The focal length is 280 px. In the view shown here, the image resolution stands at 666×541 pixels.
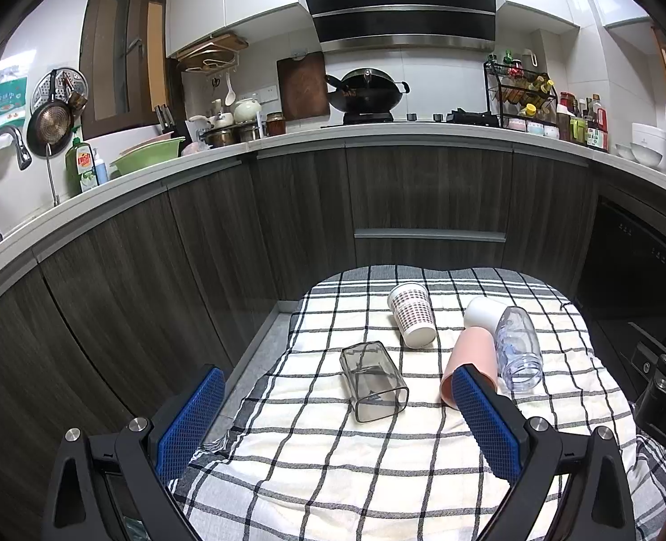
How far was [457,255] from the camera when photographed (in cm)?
99.2

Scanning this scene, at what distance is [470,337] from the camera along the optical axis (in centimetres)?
33.7

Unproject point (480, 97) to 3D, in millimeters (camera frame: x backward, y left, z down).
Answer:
(-1105, -777, -947)

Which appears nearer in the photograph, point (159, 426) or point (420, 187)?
point (159, 426)

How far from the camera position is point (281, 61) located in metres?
1.224

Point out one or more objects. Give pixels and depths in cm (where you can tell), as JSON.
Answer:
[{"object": "clear plastic cup", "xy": [517, 347]}, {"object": "dotted paper cup", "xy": [412, 314], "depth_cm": 40.9}, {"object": "pink cup", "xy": [468, 358]}, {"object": "checked cloth", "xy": [341, 476], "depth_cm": 24.1}, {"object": "smoky square cup", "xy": [373, 380], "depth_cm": 30.3}, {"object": "white cup", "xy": [483, 312], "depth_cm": 38.4}]

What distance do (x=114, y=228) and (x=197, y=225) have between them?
0.982 ft

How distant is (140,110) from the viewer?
96.0 cm

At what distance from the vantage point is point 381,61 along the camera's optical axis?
45.16 inches

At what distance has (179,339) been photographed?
0.675 m

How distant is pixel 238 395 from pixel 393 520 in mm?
876

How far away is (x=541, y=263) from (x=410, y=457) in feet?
3.409

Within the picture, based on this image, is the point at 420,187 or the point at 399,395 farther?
the point at 420,187

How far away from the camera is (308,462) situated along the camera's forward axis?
0.859 feet

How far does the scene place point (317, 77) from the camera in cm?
124.7

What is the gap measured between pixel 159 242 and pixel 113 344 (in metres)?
0.282

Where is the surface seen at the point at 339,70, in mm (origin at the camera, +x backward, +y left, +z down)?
(-1224, -28, -1102)
